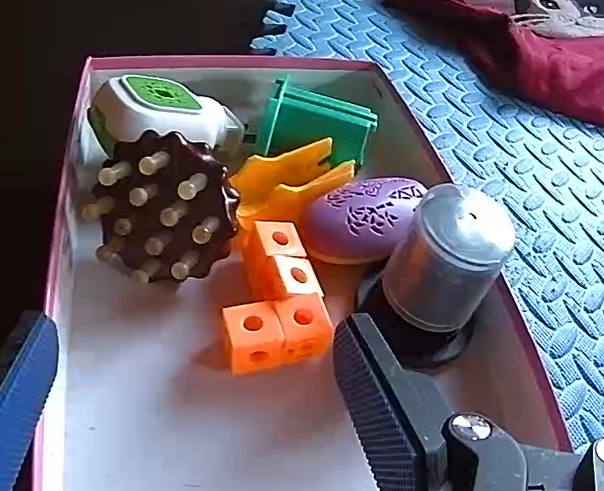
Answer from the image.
3D dist the spot at pixel (467, 195) to the spot at pixel (77, 437)	0.176 m.
the spot at pixel (77, 437) distance from lens	0.172 m.
straight-line distance the spot at pixel (207, 233) to the spot at pixel (241, 425)	0.075 m.
the spot at pixel (241, 425) camera distance	0.192 m.
point-to-point distance the spot at pixel (473, 98)–the spot at pixel (474, 222)	0.236 m.
distance from camera to the spot at pixel (589, 172)	0.363 m.
